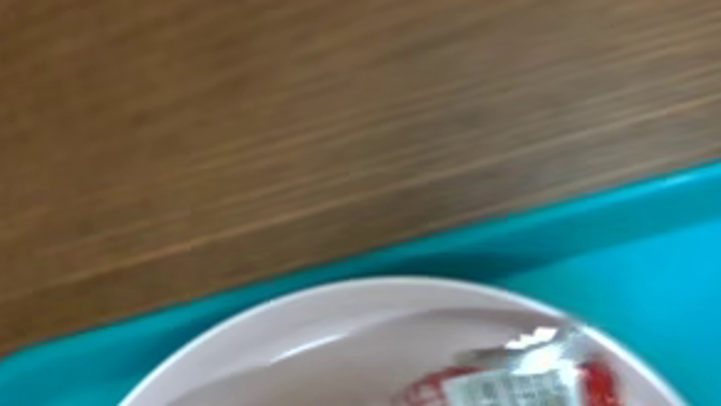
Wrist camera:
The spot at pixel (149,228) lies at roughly 246mm from the camera.
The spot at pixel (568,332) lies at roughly 193mm from the camera.
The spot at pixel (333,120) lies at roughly 242mm from the camera.
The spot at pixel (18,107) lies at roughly 259mm from the camera.
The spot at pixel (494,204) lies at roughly 229mm from the camera.
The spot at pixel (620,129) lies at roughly 227mm from the camera.
